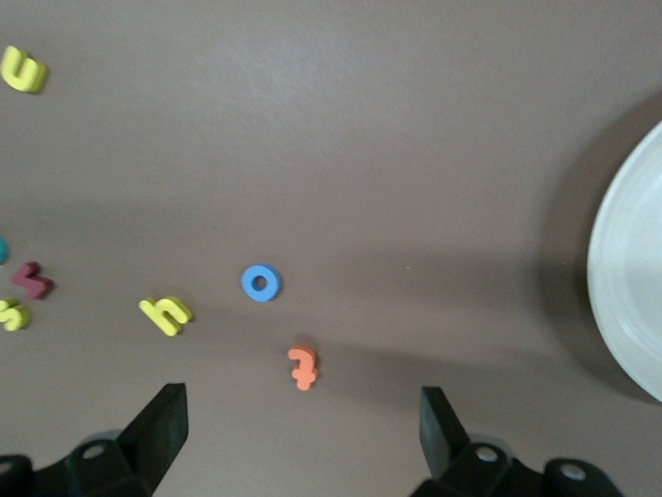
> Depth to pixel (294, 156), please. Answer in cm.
Roughly 26.0 cm from the viewpoint.
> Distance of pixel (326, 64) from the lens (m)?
0.246 m from the camera.
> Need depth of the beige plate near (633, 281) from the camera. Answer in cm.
It's roughly 23.2 cm from the lens.
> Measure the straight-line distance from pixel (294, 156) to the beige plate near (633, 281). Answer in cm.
21.8 cm or so.
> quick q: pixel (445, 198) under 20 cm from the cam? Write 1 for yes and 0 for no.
0
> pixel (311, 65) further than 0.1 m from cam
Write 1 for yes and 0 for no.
1
